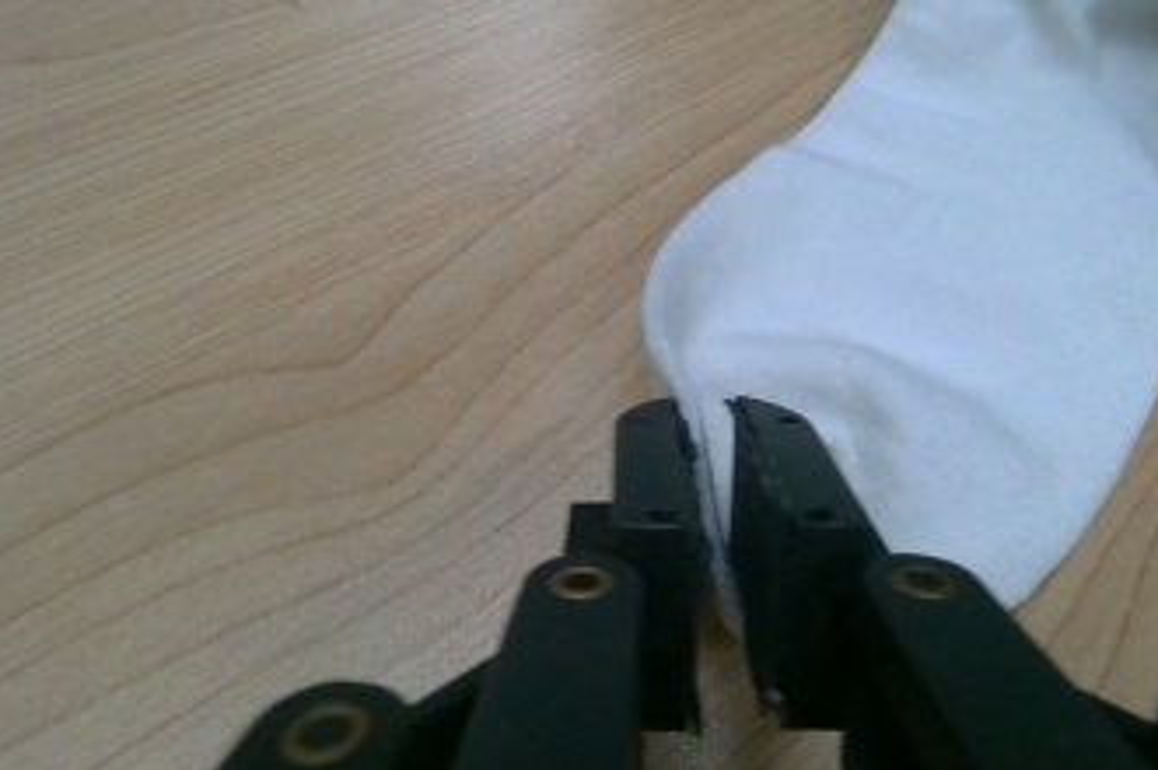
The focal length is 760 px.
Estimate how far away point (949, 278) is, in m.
0.124
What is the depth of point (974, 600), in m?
0.067
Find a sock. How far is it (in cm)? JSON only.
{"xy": [932, 281], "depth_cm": 12.4}
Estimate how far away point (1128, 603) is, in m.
0.112
